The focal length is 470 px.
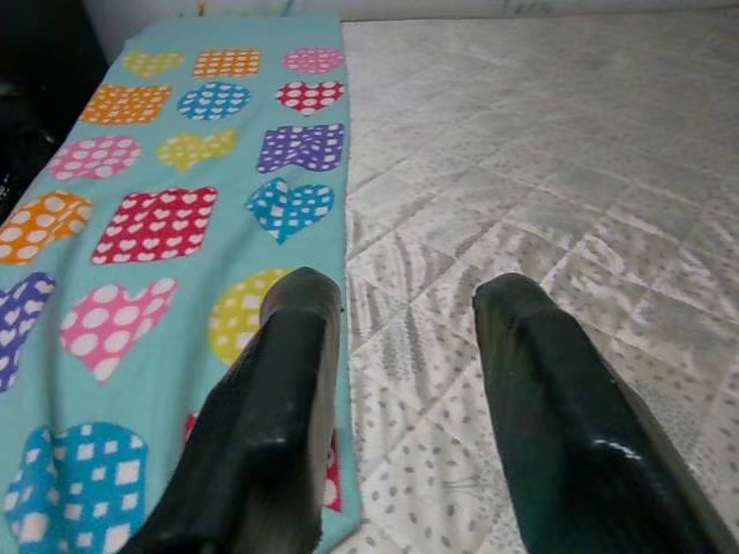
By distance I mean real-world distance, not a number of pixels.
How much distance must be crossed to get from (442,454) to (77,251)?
496 millimetres

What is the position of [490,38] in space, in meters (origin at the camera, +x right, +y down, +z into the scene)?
(0.273, -0.544, 1.073)

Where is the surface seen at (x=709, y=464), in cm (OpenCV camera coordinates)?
(29.1, 16.6, 40.1)

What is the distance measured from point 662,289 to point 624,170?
246 mm

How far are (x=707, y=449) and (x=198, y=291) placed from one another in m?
0.524

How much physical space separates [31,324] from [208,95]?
0.544m

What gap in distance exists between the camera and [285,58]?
0.971m

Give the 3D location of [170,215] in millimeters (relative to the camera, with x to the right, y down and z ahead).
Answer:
(-273, -77, 623)

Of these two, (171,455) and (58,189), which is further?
(58,189)

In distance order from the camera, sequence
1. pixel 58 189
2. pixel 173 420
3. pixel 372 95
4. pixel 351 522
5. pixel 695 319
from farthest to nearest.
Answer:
pixel 372 95 → pixel 58 189 → pixel 695 319 → pixel 173 420 → pixel 351 522

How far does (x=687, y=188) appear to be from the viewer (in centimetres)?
67.4

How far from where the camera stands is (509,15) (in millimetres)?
1182

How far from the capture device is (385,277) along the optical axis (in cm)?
55.5

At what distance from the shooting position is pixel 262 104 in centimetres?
83.7

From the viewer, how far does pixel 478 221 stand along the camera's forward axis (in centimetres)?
62.5

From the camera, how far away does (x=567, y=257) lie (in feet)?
1.886

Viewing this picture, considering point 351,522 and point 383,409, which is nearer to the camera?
point 351,522

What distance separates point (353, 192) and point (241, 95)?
35.8 cm

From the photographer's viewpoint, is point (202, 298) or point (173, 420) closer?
point (173, 420)

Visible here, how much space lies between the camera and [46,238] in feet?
1.914

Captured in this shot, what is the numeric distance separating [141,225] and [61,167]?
0.208m

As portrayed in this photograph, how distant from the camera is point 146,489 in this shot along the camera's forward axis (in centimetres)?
37.5

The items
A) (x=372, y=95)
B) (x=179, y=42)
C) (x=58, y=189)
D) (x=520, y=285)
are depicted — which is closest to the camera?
(x=520, y=285)
